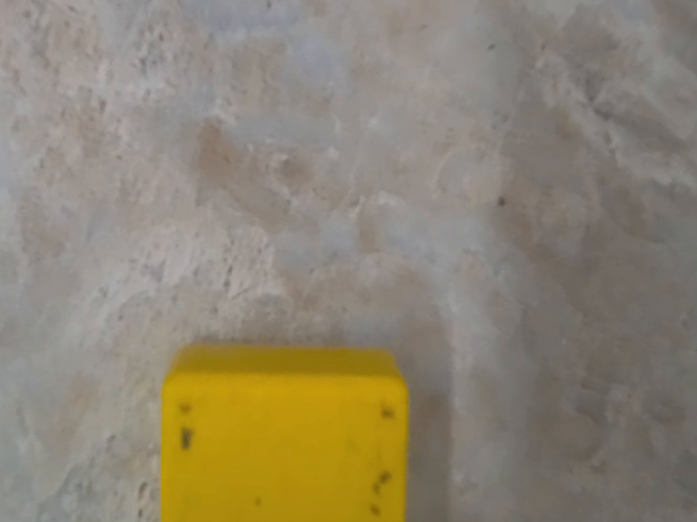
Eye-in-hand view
pixel (x=108, y=255) depth (from camera): 9.7cm
distant one of pixel (x=582, y=376), pixel (x=27, y=383): pixel (x=582, y=376)
distance camera to pixel (x=267, y=261): 10.4cm
